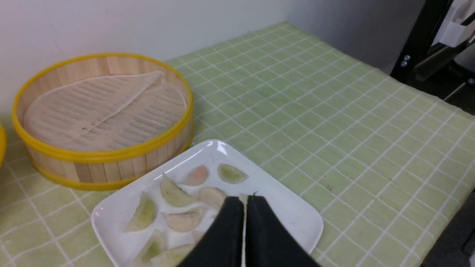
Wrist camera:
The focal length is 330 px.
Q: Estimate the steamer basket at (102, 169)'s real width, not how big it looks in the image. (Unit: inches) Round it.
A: 10 in
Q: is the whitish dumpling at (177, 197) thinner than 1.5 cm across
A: no
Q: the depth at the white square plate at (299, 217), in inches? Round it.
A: 18 in
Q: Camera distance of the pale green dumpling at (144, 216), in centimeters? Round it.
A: 43 cm
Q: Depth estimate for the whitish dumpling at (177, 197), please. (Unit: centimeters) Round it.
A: 46 cm
